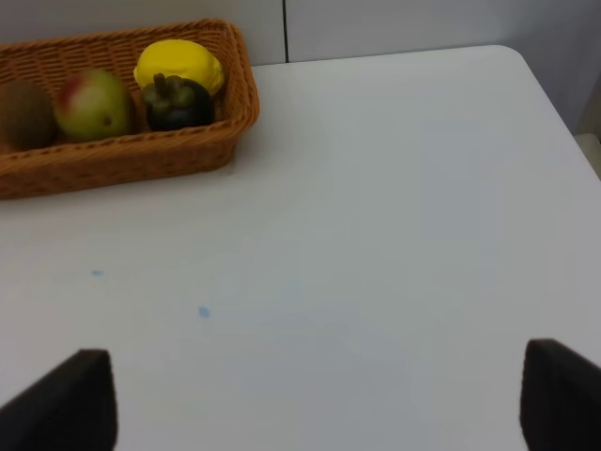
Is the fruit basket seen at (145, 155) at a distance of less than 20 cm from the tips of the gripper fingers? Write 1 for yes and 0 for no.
0
